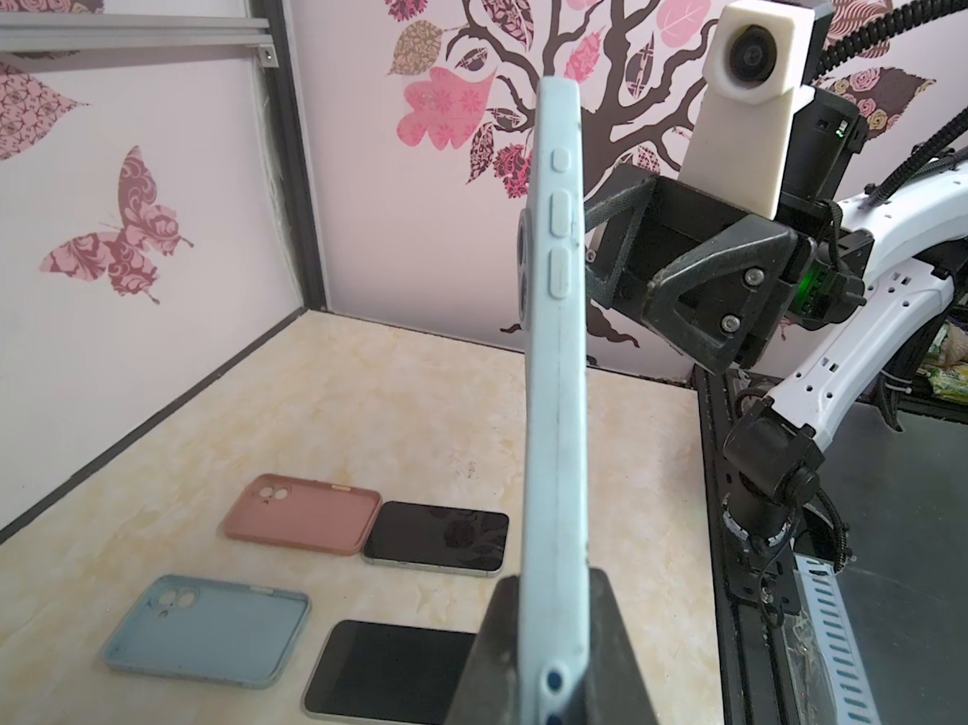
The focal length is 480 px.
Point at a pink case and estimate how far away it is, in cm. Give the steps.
Pixel: (322, 516)
Edges: (234, 503), (372, 524)
Span in pixels = √((372 − 234)² + (524 − 503)²) = 140 px
Real span ≈ 15.6 cm
Depth = focal length × real span ÷ span in pixels = 480 × 15.6 ÷ 140 = 53.5 cm
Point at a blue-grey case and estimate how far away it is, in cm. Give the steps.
Pixel: (206, 630)
Edges: (123, 619), (295, 642)
Span in pixels = √((295 − 123)² + (642 − 619)²) = 174 px
Real span ≈ 15.4 cm
Depth = focal length × real span ÷ span in pixels = 480 × 15.4 ÷ 174 = 42.5 cm
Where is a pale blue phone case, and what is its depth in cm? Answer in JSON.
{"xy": [552, 612], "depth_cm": 6.9}
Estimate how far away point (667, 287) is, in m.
0.17
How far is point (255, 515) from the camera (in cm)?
52.5
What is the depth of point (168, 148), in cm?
64.8
